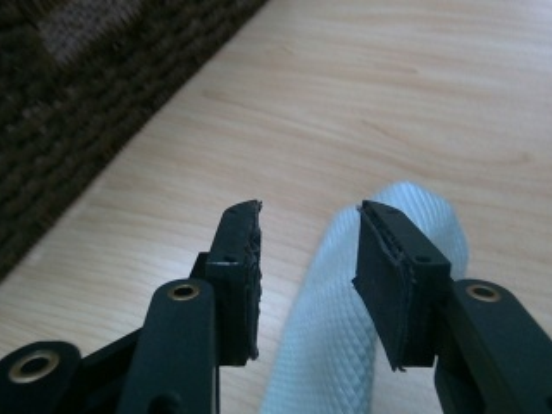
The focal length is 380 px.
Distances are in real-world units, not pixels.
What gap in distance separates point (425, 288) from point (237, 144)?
19.0 cm

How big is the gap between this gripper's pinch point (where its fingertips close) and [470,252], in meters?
0.121

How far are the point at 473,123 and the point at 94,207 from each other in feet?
0.791

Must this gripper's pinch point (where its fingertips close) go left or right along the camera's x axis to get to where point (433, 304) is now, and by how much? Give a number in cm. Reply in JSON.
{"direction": "right", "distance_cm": 2.1}

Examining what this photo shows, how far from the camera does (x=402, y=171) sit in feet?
0.724

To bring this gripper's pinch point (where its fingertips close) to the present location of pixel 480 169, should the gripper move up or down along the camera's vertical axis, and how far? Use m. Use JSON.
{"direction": "up", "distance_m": 0.028}

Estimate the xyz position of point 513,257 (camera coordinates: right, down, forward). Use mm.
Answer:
(120, 26, 187)

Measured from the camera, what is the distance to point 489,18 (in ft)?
0.938

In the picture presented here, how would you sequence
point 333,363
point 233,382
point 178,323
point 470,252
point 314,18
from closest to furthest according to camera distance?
point 178,323
point 333,363
point 233,382
point 470,252
point 314,18

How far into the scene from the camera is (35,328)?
0.192 m

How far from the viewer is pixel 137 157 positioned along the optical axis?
0.246m

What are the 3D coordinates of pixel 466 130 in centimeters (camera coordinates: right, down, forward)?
(11.9, -4.8, 23.2)

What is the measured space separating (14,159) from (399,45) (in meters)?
0.261

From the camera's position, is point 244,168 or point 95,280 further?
point 244,168

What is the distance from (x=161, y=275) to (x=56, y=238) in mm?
72

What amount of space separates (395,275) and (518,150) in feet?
0.630

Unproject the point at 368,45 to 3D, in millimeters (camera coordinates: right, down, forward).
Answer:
(70, -122, 283)

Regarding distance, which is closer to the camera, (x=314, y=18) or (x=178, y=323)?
(x=178, y=323)

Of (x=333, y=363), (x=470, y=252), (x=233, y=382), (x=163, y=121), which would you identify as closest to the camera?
(x=333, y=363)

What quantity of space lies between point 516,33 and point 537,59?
0.030 meters

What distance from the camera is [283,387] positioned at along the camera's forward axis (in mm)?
157

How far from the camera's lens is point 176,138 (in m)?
0.251

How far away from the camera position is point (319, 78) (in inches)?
10.59

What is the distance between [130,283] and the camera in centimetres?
20.0

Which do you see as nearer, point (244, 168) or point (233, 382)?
point (233, 382)

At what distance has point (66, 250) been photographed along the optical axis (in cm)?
21.4

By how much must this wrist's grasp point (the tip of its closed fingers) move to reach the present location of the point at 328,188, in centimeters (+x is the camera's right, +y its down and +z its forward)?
(2.2, -1.7, 10.7)
